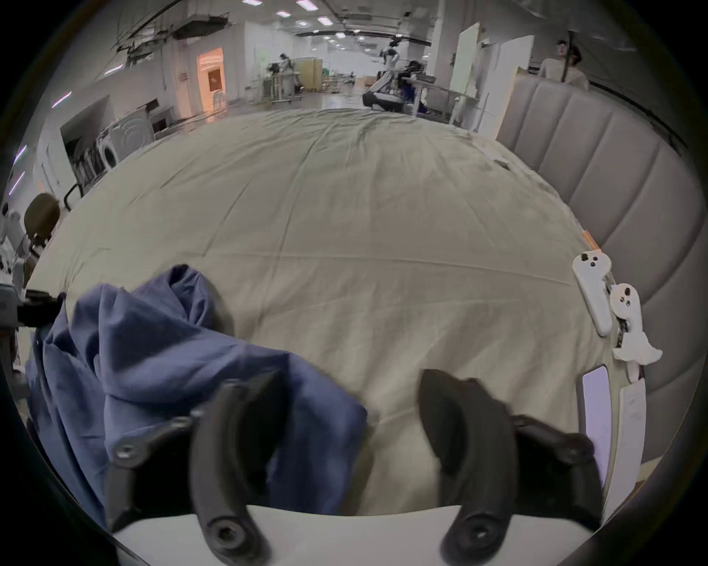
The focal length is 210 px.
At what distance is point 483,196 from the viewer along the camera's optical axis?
0.248 metres

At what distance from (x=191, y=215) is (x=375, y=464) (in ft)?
0.922

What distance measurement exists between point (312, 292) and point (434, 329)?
0.281ft

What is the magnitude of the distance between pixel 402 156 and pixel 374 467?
1.249ft

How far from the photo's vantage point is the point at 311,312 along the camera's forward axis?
13.1cm

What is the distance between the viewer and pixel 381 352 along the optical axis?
0.120 metres

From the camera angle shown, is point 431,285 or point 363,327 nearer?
point 363,327

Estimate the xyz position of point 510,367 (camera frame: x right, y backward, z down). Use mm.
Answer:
(112, -115, 60)

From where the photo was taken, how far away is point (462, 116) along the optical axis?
2.608 meters

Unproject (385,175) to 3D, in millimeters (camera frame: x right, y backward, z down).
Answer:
(40, -247, -139)

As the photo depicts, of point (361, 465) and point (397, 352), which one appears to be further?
point (397, 352)

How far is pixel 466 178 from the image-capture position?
0.277 metres

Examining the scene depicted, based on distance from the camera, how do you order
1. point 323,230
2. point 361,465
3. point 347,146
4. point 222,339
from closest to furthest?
point 361,465 → point 222,339 → point 323,230 → point 347,146

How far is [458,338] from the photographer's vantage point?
0.418 ft

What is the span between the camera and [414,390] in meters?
0.107

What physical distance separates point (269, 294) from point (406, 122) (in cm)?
65.5

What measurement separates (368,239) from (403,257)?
33 mm

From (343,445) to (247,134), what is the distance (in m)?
0.566

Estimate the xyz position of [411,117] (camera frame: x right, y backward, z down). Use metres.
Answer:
(0.202, -0.568, -0.584)

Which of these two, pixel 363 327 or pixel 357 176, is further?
pixel 357 176

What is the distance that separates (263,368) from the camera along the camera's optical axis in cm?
10.5

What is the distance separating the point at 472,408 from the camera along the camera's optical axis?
0.061 metres

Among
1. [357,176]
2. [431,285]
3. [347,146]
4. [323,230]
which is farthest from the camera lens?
[347,146]
